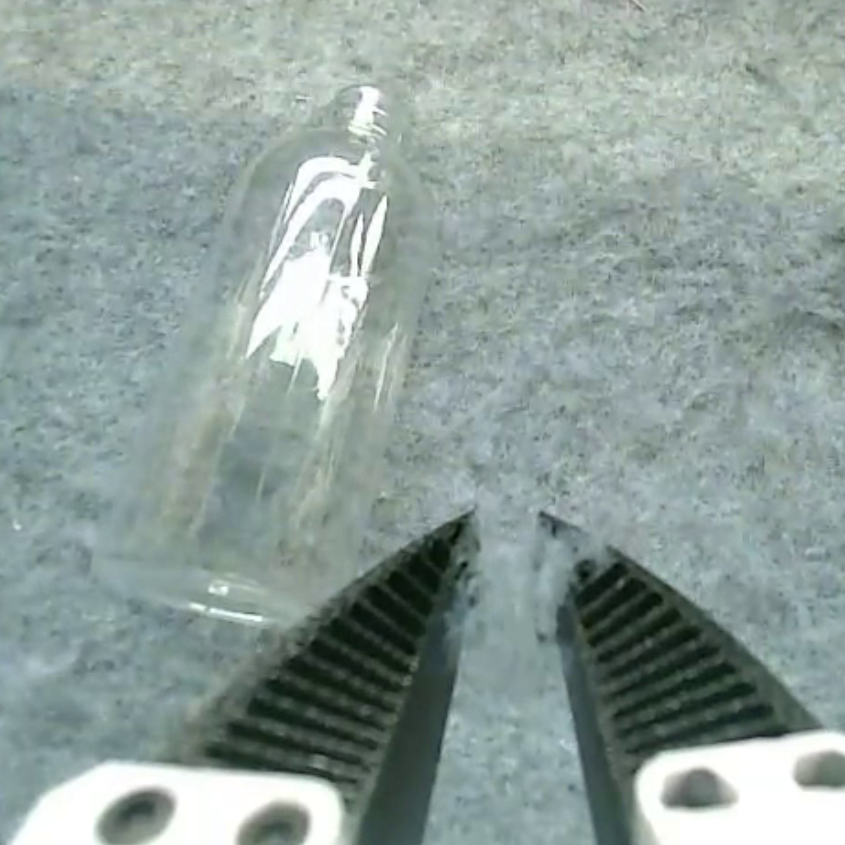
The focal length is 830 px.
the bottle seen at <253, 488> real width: 0.049 meters
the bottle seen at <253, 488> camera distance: 0.169 meters
